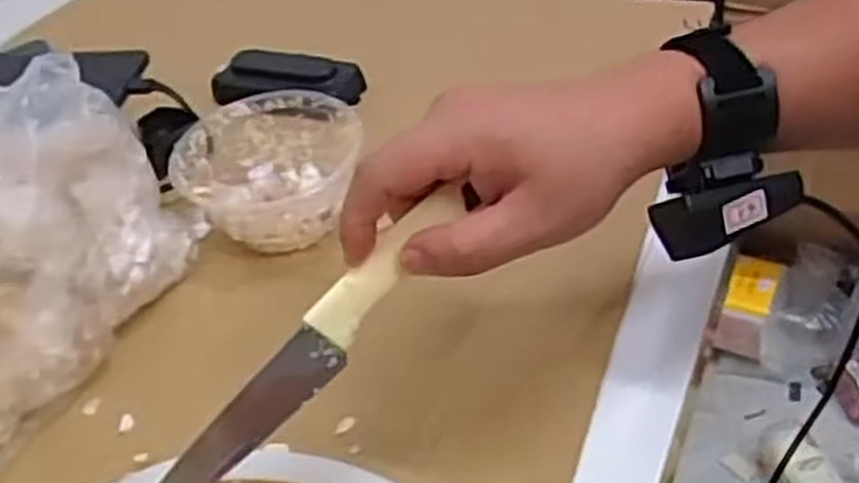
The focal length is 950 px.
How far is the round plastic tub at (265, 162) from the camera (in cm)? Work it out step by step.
Edges: (168, 166), (356, 166)
Physical span ≈ 11.5 cm
Span in the image = 356 − 168 = 188 px
Distance = focal length × physical span ÷ span in the image = 950 × 11.5 ÷ 188 = 58.1 cm
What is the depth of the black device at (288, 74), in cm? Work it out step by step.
Edges: (211, 80), (365, 80)
Physical span ≈ 11.0 cm
Span in the image = 365 − 211 = 154 px
Distance = focal length × physical span ÷ span in the image = 950 × 11.0 ÷ 154 = 67.9 cm
